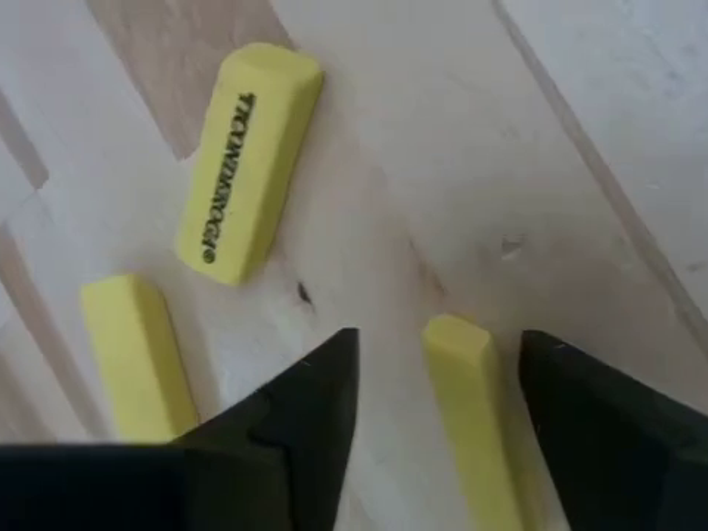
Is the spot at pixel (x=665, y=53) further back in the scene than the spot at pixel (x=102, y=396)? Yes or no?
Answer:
no
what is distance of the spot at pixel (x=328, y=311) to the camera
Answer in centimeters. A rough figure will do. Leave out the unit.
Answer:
13
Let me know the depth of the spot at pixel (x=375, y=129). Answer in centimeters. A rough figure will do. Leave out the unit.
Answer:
12
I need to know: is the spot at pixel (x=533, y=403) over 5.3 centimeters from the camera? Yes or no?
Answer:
yes
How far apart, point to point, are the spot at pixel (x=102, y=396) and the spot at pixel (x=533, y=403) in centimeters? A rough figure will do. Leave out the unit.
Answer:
14
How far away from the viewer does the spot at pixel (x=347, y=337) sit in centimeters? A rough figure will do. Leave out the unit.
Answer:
10
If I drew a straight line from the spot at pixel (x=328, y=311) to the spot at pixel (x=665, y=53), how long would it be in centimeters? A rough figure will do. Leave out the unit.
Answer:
10
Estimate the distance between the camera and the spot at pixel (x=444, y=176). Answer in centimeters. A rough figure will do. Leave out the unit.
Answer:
11
